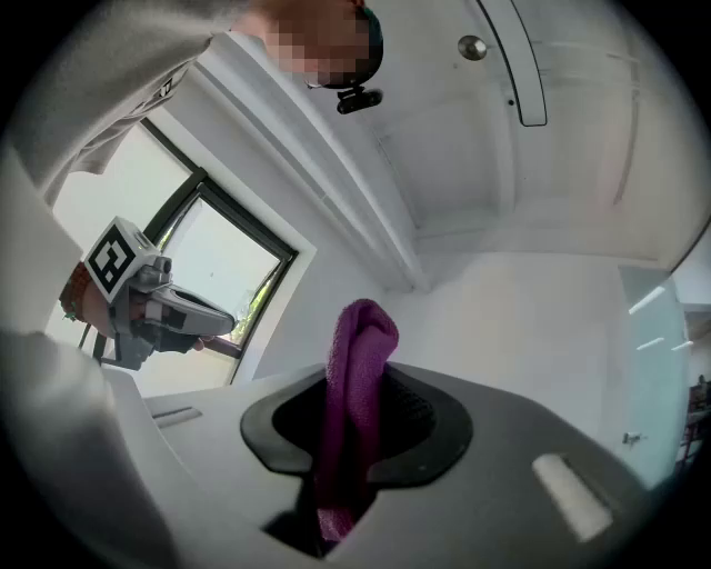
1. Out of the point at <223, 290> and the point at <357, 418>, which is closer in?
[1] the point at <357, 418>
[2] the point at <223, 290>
1
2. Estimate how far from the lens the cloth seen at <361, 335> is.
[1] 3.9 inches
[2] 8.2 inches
1
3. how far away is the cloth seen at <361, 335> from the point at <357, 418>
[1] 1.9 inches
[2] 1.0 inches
1
